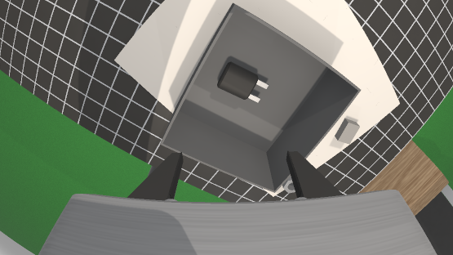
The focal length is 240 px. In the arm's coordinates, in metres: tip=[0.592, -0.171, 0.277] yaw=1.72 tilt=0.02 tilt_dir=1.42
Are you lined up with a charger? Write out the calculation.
Charger: at (240, 82)
Where the gripper would land: (230, 53)
Gap right in the image: about 0.011 m
Gap up in the image: about -0.032 m
Image right, in the arm's axes = (cos(yaw), sin(yaw)) = (cos(1.72), sin(1.72)) = (-0.149, 0.989)
Image up, in the arm's axes = (-sin(yaw), cos(yaw)) = (-0.989, -0.149)
Move = gap right * image right + gap up * image up = 0.011 * (-0.149, 0.989) + (-0.032) * (-0.989, -0.149) = (0.030, 0.016) m
Target = tip + move = (0.592, -0.171) + (0.030, 0.016) = (0.622, -0.155) m
Length of the move = sqrt(0.030^2 + 0.016^2) = 0.034 m
Lined up (within 0.02 m)? 0.034 >= 0.02, so no
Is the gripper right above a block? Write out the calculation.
Block: at (347, 131)
Where the gripper would land: (230, 53)
Gap right in the image: about 0.182 m
Gap up in the image: about -0.115 m
Image right, in the arm's axes = (cos(yaw), sin(yaw)) = (cos(1.72), sin(1.72)) = (-0.149, 0.989)
Image up, in the arm's axes = (-sin(yaw), cos(yaw)) = (-0.989, -0.149)
Move = gap right * image right + gap up * image up = 0.182 * (-0.149, 0.989) + (-0.115) * (-0.989, -0.149) = (0.087, 0.197) m
Target = tip + move = (0.592, -0.171) + (0.087, 0.197) = (0.679, 0.026) m
Length of the move = sqrt(0.087^2 + 0.197^2) = 0.215 m
Lined up (within 0.02 m)? 0.215 >= 0.02, so no
